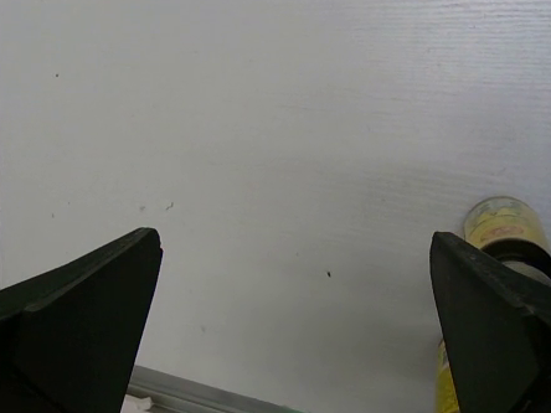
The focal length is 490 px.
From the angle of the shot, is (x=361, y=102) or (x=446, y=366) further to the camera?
(x=361, y=102)

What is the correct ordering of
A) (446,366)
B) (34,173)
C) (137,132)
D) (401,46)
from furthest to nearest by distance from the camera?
1. (34,173)
2. (137,132)
3. (401,46)
4. (446,366)

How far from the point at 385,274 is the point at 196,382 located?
0.595 ft

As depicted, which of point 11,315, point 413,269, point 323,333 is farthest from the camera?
point 323,333

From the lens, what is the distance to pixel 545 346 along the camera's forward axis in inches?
2.88

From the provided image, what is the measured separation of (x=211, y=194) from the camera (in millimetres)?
363

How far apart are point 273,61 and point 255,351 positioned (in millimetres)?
212

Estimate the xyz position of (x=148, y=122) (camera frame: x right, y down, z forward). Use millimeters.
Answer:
(-96, -64, 374)

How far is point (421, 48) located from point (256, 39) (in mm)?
112

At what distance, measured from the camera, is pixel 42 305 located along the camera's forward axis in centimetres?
9.2

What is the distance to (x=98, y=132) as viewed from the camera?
0.39m

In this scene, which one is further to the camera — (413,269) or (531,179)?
(413,269)

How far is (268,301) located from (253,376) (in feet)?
0.20

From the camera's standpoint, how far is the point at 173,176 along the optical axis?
374 mm

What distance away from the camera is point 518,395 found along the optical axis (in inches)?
3.29

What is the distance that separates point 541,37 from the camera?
263 mm

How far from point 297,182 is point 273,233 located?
1.62 inches

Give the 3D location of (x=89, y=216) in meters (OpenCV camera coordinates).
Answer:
(-0.152, 0.008, 0.411)

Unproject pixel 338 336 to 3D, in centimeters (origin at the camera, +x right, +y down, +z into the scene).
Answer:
(4.4, 9.1, 34.3)

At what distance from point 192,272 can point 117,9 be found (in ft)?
0.68

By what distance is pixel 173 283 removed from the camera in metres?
0.39

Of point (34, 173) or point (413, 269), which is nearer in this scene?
point (413, 269)

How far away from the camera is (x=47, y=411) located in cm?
9.4
